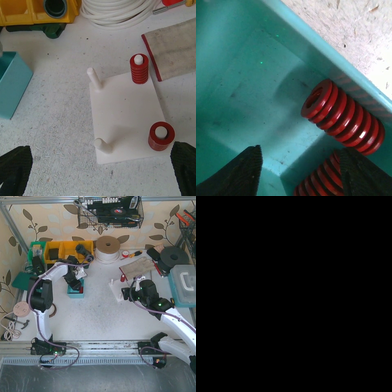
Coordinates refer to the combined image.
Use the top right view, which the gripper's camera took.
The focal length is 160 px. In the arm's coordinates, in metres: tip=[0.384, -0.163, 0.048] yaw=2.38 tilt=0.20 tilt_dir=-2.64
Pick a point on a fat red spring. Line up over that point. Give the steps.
Fat red spring: at (343, 119)
Going straight down, the gripper lands at: (300, 131)
Error right in the image ≈ 0.024 m
Error up in the image ≈ 0.023 m
Image right, in the arm's axes = (cos(yaw), sin(yaw)) = (cos(2.38), sin(2.38)) = (-0.724, 0.690)
Image up, in the arm's axes = (-sin(yaw), cos(yaw)) = (-0.690, -0.724)
Move = error right · image right + error up · image up = 0.024 · (-0.724, 0.690) + 0.023 · (-0.690, -0.724) = (-0.033, 0.000) m
Target = tip + move = (0.384, -0.163) + (-0.033, 0.000) = (0.351, -0.163) m
Distance to move = √((-0.033)² + 0.000²) = 0.033 m
Already lined up (within 0.02 m)? 0.033 ≥ 0.02, so no
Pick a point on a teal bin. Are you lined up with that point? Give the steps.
Teal bin: at (229, 81)
Going straight down, the gripper lands at: (300, 131)
Error right in the image ≈ -0.049 m
Error up in the image ≈ 0.041 m
Image right, in the arm's axes = (cos(yaw), sin(yaw)) = (cos(2.38), sin(2.38)) = (-0.724, 0.690)
Image up, in the arm's axes = (-sin(yaw), cos(yaw)) = (-0.690, -0.724)
Move = error right · image right + error up · image up = -0.049 · (-0.724, 0.690) + 0.041 · (-0.690, -0.724) = (0.007, -0.063) m
Target = tip + move = (0.384, -0.163) + (0.007, -0.063) = (0.391, -0.226) m
Distance to move = √(0.007² + (-0.063)²) = 0.063 m
Lined up (within 0.02 m)? 0.063 ≥ 0.02, so no
